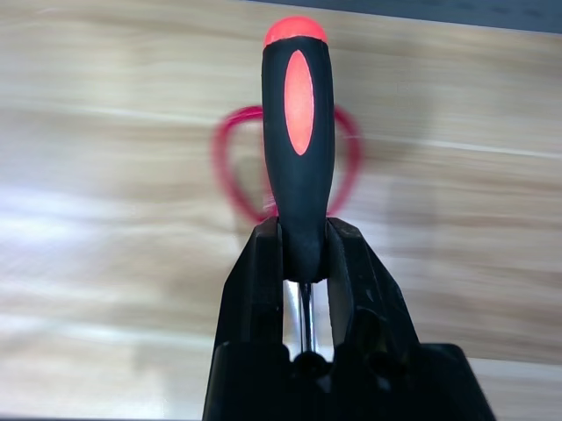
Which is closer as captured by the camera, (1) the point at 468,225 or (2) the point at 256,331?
(2) the point at 256,331

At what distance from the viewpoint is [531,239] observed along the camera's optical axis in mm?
225

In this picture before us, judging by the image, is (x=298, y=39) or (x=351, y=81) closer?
(x=298, y=39)

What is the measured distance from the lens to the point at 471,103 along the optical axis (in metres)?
0.244

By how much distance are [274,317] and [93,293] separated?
176mm

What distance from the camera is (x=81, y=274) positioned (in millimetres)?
212

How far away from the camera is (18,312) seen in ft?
0.676

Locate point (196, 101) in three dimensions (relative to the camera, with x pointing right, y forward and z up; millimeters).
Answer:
(-58, 241, 76)

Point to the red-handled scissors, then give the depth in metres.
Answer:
[220, 168], 0.231 metres

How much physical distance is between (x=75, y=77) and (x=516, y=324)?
336 millimetres

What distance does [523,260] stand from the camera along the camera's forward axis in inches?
8.73

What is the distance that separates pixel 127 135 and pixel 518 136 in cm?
27.0

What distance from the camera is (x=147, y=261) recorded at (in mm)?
216

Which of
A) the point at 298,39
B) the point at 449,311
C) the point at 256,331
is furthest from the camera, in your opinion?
the point at 449,311

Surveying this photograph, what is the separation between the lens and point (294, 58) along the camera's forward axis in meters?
0.105

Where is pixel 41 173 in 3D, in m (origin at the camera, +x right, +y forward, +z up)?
(-0.157, 0.226, 0.025)

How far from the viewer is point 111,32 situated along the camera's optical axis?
249mm

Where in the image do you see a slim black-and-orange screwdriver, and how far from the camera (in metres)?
(299, 132), 0.109 metres

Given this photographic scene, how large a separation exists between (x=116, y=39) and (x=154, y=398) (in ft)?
0.794
